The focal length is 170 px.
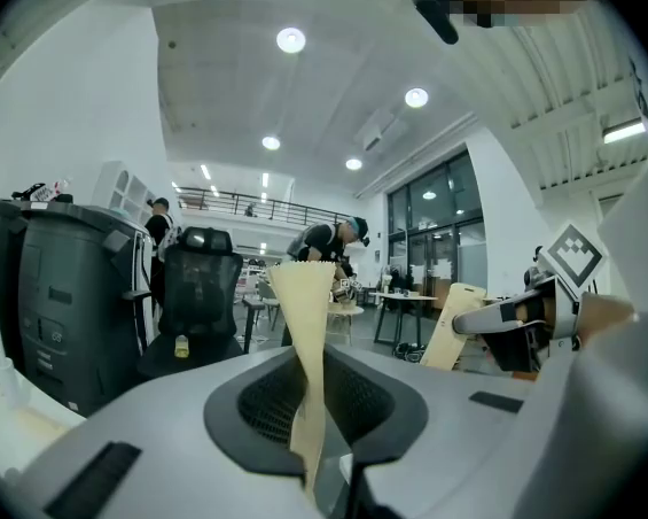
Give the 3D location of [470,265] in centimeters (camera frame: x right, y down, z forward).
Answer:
(351.9, 15.5, 351.1)

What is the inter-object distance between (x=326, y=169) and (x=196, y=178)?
4926 mm

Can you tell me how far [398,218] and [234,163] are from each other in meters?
6.288

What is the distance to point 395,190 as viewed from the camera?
19.833ft

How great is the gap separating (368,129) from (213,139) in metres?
4.904

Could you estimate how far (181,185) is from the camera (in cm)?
497.3

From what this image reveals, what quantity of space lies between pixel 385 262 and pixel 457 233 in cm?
263.9

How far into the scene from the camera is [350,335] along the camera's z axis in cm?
270.2

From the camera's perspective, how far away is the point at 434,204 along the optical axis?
457.7 centimetres

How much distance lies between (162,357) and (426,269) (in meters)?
5.589

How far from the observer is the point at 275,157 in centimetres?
553.4

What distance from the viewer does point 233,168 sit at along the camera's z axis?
5.333 metres

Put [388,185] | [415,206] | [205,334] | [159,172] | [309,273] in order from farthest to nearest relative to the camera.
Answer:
[388,185] > [415,206] > [159,172] > [205,334] > [309,273]

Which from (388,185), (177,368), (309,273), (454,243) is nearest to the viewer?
(309,273)

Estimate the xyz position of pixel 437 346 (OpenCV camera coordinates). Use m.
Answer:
(0.147, 0.111, 0.190)

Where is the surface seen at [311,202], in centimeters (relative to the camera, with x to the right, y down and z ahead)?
(-48.4, -225.3, 663.7)

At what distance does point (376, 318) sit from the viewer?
4234mm

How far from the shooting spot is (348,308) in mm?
1381

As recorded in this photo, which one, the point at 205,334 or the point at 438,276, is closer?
the point at 205,334

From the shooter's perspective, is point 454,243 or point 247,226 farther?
point 247,226

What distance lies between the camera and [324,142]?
5123mm

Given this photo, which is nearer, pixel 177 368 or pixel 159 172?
pixel 177 368

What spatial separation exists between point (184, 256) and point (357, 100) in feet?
17.559
